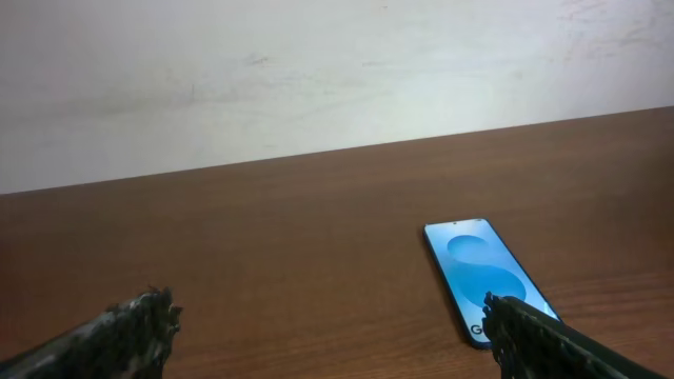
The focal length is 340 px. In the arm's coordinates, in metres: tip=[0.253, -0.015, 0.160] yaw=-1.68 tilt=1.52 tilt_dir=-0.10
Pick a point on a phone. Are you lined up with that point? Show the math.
Phone: pixel (480, 268)
Going straight down, the gripper lands: below the picture
Gap right in the picture ≈ 0.121 m
Gap up in the picture ≈ 0.186 m
Picture right, in the arm's axes = (cos(yaw), sin(yaw)) = (cos(-1.68), sin(-1.68)) = (-0.109, -0.994)
Picture up, in the arm's axes = (-sin(yaw), cos(yaw)) = (0.994, -0.109)
Move = gap right × picture right + gap up × picture up = 0.121 × (-0.109, -0.994) + 0.186 × (0.994, -0.109) = (0.172, -0.141) m
Goal = tip + move = (0.253, -0.015) + (0.172, -0.141) = (0.425, -0.156) m
Length of the move = √(0.172² + (-0.141)²) = 0.222 m
Lined up (within 0.02 m)? 0.222 ≥ 0.02, so no
